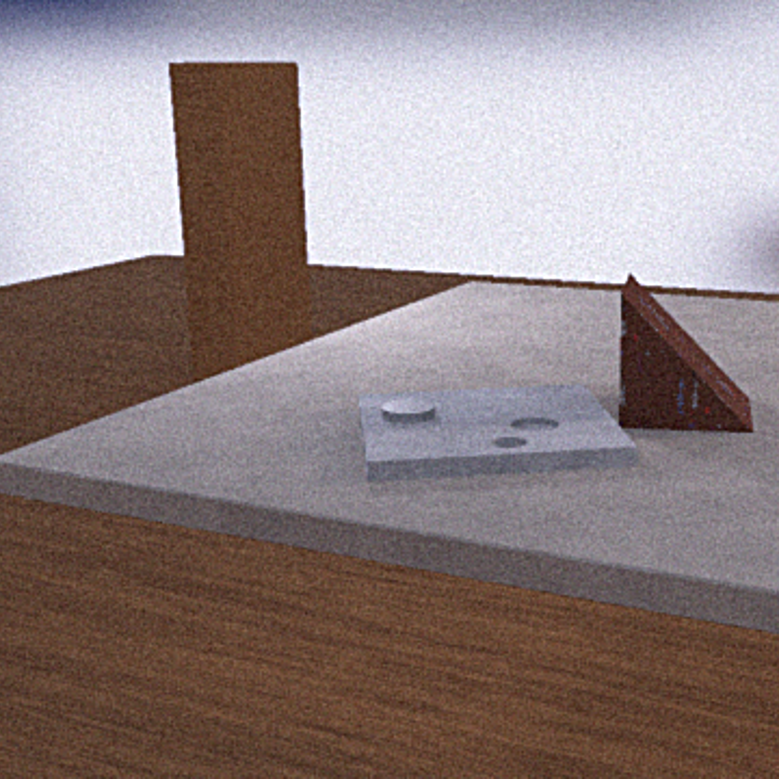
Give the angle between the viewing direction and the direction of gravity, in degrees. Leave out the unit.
75
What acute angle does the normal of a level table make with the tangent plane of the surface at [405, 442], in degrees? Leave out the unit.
90
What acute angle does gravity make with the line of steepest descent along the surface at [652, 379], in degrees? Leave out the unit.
0
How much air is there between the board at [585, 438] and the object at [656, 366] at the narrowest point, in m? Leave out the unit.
0.011
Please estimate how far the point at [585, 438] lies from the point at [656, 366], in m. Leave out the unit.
0.111
